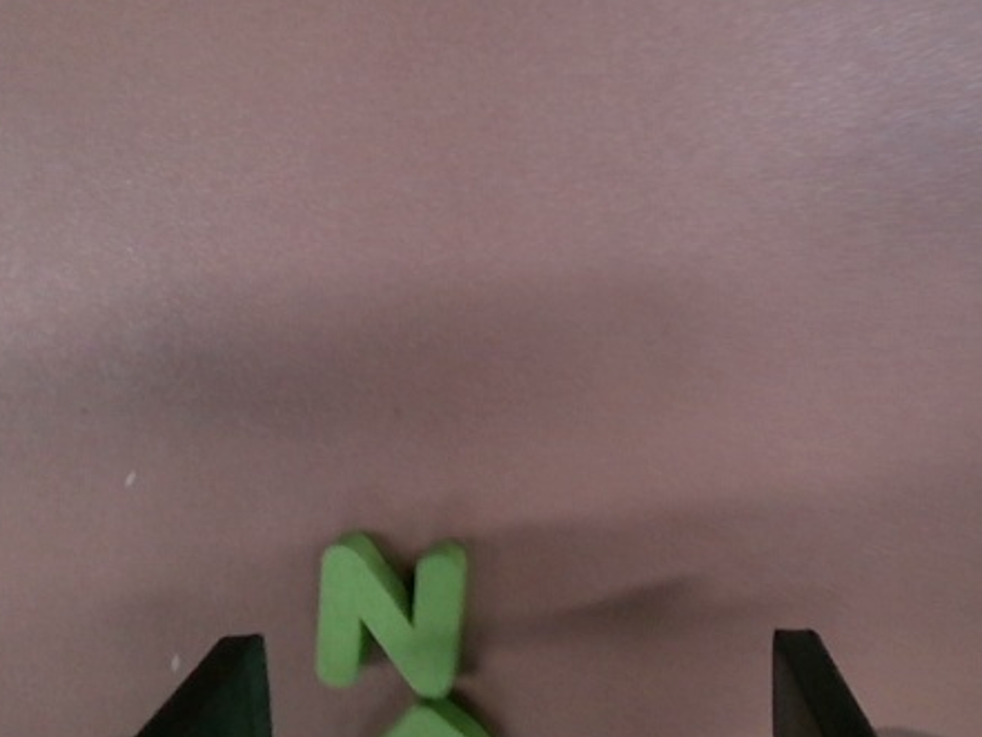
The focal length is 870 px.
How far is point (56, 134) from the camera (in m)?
0.18
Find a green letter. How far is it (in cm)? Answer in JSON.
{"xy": [361, 593], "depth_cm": 18.3}
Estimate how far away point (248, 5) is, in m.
0.18
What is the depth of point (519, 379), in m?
0.18
